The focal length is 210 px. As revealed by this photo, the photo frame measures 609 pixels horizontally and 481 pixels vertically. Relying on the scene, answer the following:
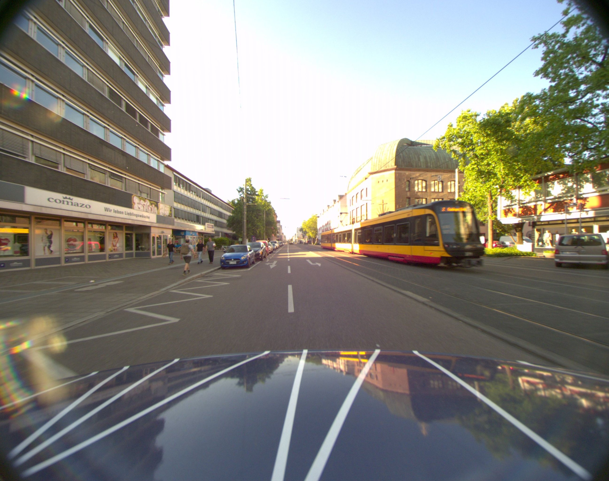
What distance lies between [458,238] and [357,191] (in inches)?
1933

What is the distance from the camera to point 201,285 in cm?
870

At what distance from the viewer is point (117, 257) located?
16.3 m

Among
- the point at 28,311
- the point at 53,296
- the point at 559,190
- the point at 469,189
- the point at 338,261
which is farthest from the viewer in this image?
the point at 469,189

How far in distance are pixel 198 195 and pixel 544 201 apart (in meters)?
59.6

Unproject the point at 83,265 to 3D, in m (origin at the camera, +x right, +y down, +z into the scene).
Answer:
(-14.12, 1.42, 13.58)

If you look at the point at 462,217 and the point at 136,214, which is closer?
the point at 462,217

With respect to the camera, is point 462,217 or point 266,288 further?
point 462,217

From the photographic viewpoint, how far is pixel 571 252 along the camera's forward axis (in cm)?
1180

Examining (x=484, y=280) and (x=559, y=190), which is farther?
(x=559, y=190)

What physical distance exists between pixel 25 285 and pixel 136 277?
3.24 metres

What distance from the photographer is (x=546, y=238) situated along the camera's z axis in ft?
75.6

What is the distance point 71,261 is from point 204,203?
46592 millimetres

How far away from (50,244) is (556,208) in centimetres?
3896

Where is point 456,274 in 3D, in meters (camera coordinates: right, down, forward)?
(6.90, 1.46, 9.81)

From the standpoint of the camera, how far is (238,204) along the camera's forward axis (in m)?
42.0

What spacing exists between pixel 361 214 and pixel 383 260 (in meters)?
38.1

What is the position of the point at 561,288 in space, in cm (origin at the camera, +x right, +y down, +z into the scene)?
(828, 148, 693)

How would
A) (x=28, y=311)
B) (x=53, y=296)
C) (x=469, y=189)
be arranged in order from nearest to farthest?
(x=28, y=311) < (x=53, y=296) < (x=469, y=189)

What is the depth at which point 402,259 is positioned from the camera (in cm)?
1269

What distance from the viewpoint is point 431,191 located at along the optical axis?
43.7 meters

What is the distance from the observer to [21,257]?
11.0m

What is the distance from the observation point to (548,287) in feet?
23.3
